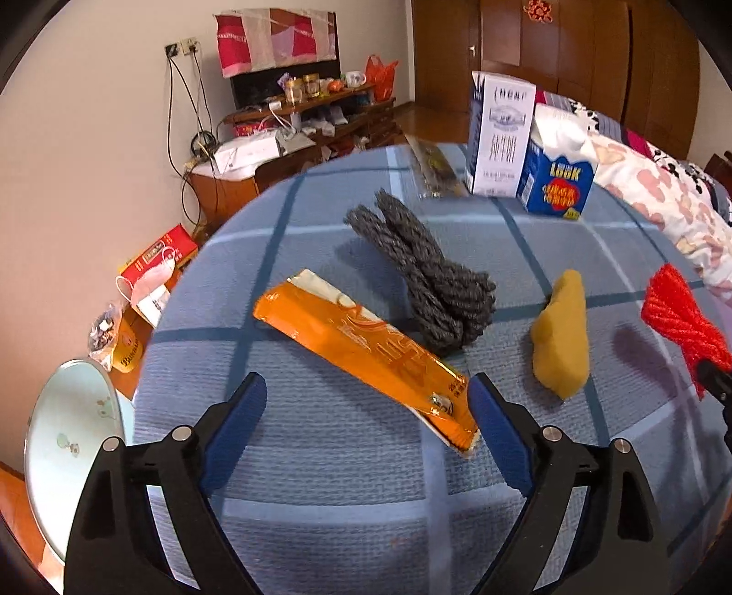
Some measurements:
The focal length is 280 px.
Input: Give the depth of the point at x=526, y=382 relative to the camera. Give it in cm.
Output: ~13.8 cm
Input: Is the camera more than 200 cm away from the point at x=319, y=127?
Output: nope
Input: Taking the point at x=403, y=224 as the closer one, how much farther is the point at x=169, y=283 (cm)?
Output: ~61.2 cm
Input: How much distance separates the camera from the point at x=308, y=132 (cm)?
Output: ~107.7 cm
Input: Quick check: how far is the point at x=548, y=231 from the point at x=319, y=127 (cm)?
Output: ~124.5 cm
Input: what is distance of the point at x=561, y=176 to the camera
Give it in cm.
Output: ~21.2 cm
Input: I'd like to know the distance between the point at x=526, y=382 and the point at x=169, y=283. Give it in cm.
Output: ~100.6 cm
